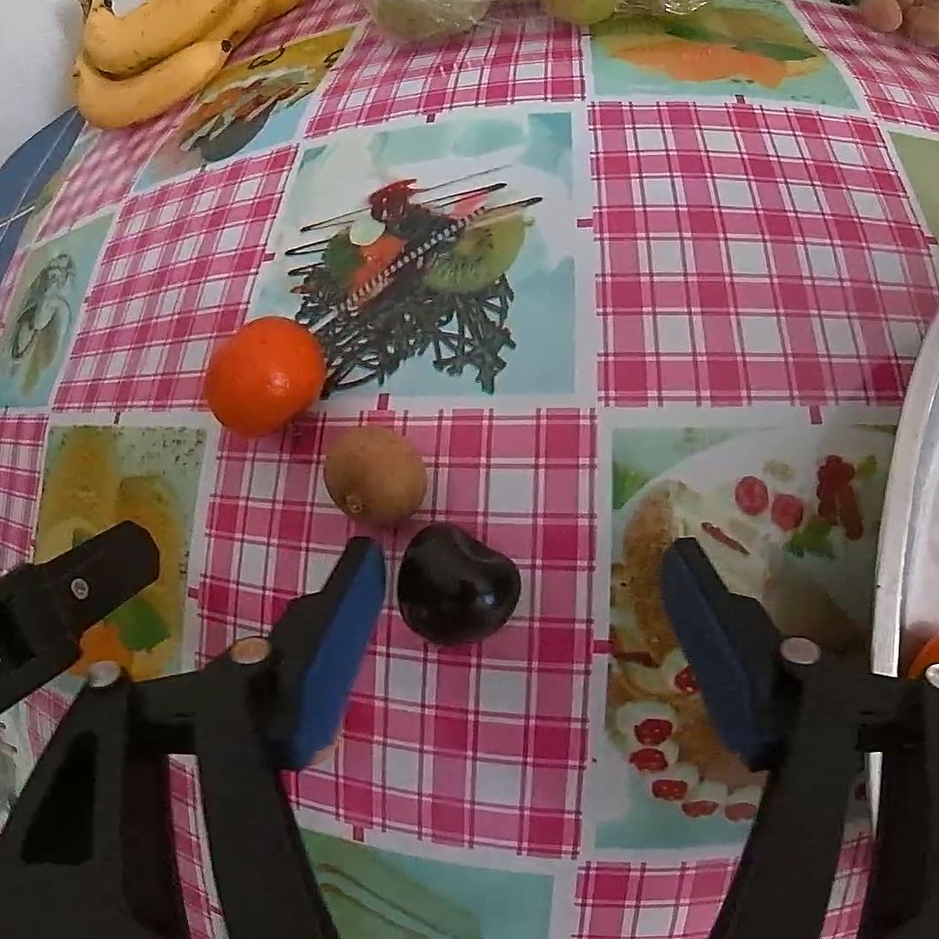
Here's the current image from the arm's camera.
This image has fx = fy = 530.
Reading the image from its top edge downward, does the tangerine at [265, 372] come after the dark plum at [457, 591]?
No.
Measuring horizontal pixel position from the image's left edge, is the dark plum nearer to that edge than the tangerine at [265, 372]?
No.
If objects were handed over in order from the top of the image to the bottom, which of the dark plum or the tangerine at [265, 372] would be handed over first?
The tangerine.
